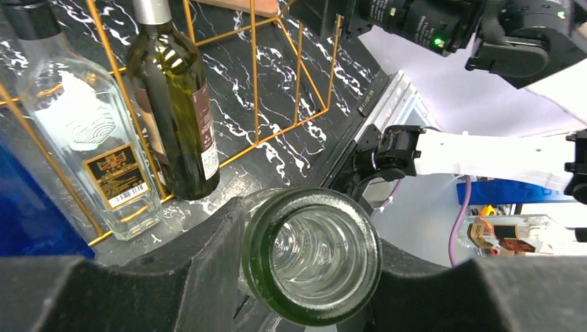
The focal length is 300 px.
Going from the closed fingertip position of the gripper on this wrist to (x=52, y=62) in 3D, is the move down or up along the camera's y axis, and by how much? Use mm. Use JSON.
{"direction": "up", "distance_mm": 97}

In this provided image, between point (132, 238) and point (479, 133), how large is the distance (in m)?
0.792

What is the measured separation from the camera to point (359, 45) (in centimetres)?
68.7

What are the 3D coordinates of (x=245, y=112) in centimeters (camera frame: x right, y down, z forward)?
(-7.3, -9.6, 50.9)

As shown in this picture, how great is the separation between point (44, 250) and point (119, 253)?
107 millimetres

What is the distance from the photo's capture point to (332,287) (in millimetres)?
92

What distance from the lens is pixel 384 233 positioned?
0.638 m

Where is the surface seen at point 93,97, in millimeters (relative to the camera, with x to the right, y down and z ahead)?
(-159, -58, 243)

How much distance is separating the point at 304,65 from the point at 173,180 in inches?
14.03

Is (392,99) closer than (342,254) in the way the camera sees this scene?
No

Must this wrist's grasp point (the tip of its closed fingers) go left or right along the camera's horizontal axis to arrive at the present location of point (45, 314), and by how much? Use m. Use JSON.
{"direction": "left", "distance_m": 0.024}

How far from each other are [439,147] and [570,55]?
226 mm

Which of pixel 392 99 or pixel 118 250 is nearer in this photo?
pixel 118 250

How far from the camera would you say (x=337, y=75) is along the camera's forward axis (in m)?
0.634

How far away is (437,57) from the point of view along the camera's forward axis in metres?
0.658

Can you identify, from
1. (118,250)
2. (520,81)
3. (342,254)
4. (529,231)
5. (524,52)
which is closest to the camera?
(342,254)

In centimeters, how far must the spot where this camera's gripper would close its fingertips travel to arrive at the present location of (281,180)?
37.6

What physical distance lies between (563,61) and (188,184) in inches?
15.78

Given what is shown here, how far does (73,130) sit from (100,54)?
0.224 m

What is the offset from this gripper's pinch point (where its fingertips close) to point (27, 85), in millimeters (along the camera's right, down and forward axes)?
(-193, -80, 72)

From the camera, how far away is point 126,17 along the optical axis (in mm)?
432

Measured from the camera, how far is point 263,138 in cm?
51.8

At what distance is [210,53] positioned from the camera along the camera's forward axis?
493 mm

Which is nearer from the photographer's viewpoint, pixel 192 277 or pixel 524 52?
pixel 192 277

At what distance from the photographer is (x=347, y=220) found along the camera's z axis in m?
0.093

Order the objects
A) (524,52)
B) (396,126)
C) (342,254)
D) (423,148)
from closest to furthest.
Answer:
(342,254) < (524,52) < (423,148) < (396,126)

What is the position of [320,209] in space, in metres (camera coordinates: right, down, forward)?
(0.010, 0.013, 0.095)
